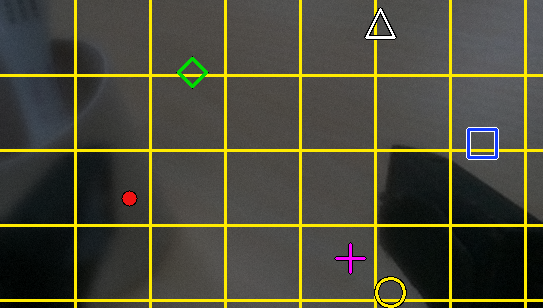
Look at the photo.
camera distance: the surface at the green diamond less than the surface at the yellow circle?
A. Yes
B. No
B.
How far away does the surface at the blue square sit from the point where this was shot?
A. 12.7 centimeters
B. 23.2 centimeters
B.
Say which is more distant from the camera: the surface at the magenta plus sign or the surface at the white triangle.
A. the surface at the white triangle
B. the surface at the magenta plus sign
A.
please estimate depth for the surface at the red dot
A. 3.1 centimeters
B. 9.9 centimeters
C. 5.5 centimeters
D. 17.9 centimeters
D.
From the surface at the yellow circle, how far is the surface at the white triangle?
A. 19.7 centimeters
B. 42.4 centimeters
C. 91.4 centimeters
A.
